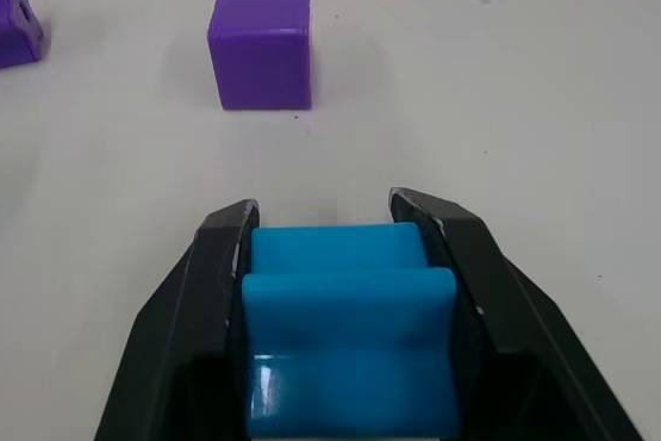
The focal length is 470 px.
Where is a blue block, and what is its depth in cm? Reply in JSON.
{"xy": [350, 340], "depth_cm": 6.7}
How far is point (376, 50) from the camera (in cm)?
17.8
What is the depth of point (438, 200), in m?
0.090
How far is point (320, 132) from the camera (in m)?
0.150
